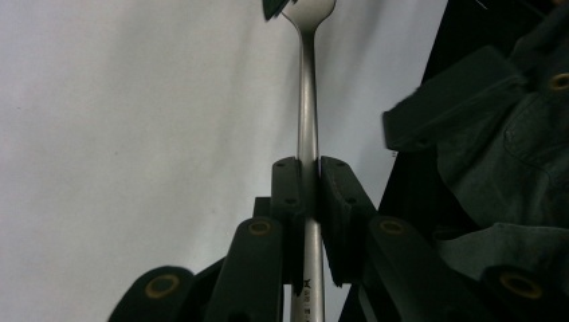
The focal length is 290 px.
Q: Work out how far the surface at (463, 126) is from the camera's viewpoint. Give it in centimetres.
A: Around 8.9 centimetres
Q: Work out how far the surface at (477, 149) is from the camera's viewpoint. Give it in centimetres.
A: Around 24.0 centimetres
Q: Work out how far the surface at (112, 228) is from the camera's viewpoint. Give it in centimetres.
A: Around 14.6 centimetres
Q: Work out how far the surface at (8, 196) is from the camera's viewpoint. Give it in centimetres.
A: Around 13.8 centimetres
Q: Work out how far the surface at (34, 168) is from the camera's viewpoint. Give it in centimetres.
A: Around 13.9 centimetres
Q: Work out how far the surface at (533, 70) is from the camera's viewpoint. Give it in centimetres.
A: Around 7.6 centimetres
